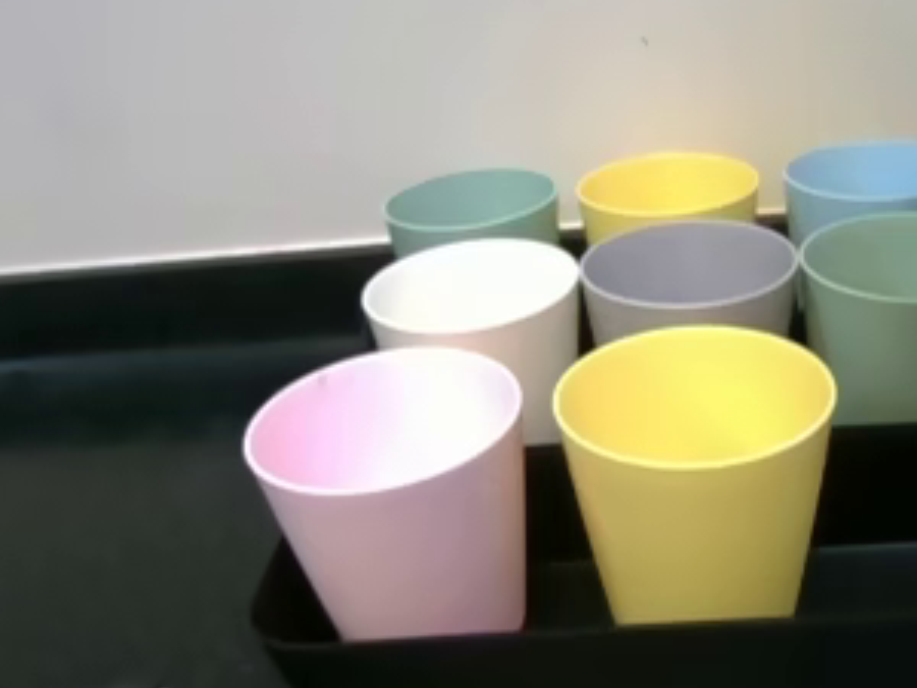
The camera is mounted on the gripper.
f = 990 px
| spatial distance the black tray located at (872,637) to the pink cup located at (389,490) | 13.1 centimeters |
| true width of the pink cup | 6.6 centimeters |
